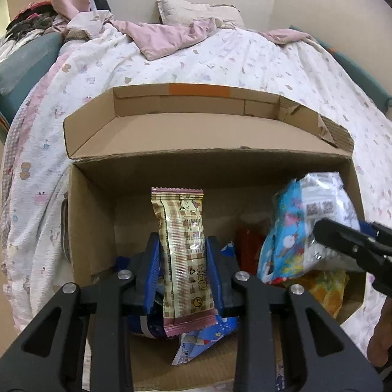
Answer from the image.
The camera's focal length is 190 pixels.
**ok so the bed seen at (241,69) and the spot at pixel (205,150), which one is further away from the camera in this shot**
The bed seen at (241,69) sits farther back.

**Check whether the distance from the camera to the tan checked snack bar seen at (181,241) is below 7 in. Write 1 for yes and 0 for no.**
1

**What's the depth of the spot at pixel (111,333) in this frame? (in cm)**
Close to 4.2 cm.

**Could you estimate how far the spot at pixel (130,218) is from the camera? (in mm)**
201 mm.

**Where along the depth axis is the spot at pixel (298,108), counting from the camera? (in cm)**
Approximately 24.4 cm.

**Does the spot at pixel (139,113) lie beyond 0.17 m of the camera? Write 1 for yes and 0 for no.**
1

